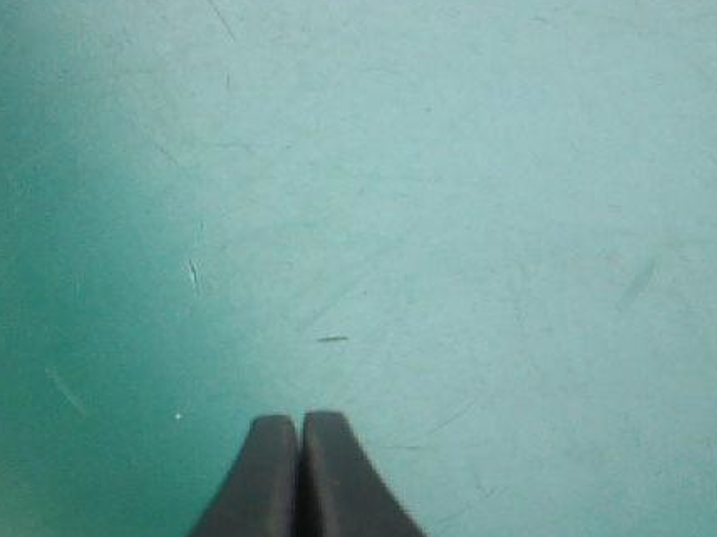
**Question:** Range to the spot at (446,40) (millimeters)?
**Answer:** 270

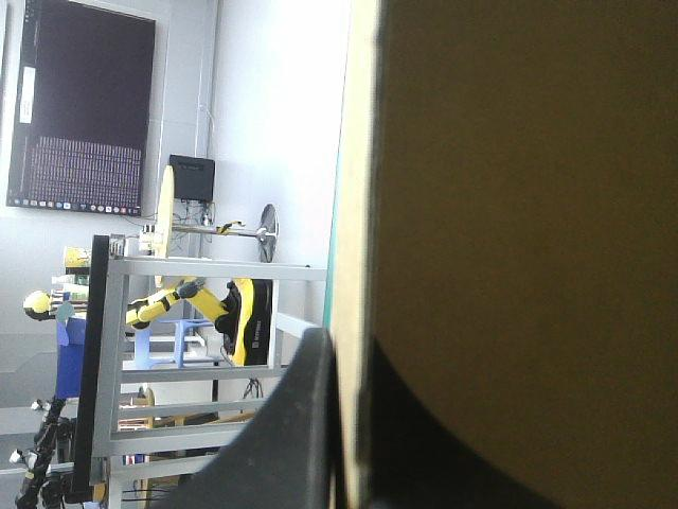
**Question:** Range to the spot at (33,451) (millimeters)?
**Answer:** 2573

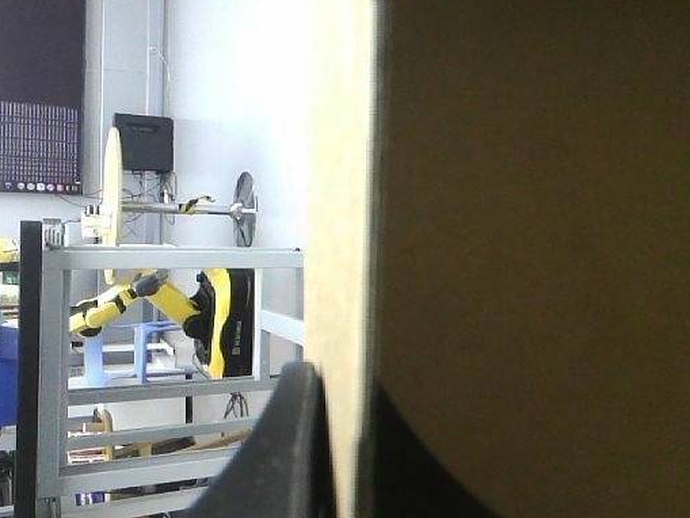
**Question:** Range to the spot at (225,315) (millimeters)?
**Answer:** 3555

